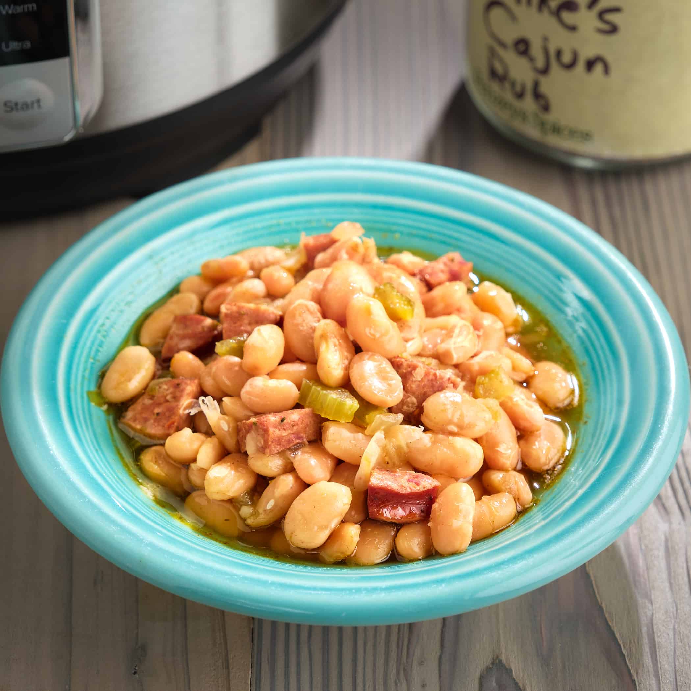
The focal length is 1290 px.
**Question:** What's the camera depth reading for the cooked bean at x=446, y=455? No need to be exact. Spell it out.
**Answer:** twenty-nine centimetres

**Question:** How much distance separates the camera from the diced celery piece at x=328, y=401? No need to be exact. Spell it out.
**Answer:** thirty centimetres

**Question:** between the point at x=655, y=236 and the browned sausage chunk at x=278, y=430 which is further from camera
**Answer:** the point at x=655, y=236

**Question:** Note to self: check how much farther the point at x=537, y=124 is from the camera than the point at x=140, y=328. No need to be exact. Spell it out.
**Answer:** seven centimetres

